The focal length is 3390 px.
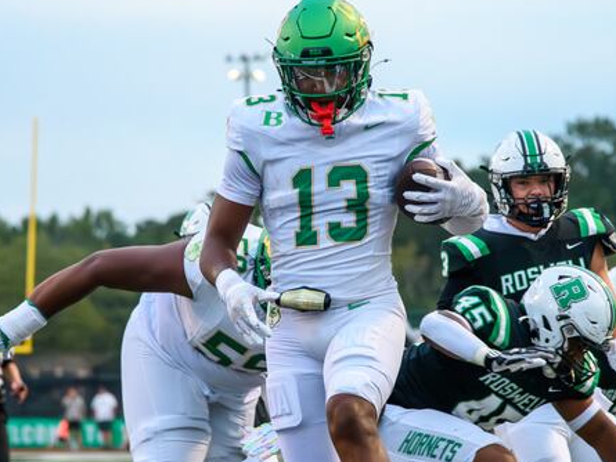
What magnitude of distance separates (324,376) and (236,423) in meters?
3.25

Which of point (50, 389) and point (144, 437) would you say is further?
point (50, 389)

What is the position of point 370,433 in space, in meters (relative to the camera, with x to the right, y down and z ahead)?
(0.20, 0.64, 10.67)

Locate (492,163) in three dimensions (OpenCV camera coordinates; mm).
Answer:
(746, -272, 13736)

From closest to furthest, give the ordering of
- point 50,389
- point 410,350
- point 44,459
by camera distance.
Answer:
point 410,350, point 44,459, point 50,389

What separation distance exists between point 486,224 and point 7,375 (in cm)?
805

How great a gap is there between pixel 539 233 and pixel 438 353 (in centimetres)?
185

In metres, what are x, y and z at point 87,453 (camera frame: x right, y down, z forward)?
(-3.95, 3.99, 60.94)

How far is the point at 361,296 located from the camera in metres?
11.5

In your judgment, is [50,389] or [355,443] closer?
[355,443]

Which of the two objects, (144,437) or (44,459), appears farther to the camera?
(44,459)

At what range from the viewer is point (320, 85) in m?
11.4

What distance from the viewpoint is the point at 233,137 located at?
1164cm

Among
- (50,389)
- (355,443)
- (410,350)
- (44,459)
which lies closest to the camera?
(355,443)

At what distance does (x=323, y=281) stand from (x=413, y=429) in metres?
0.67

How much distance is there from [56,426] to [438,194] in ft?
186

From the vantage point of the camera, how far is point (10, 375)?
21237mm

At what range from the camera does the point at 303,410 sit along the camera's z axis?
37.8 ft

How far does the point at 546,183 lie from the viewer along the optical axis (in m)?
13.6

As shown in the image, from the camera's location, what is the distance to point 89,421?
229 feet

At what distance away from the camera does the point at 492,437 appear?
1159cm

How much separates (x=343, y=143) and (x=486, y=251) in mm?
2226

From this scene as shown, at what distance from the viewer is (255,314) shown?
36.8 ft
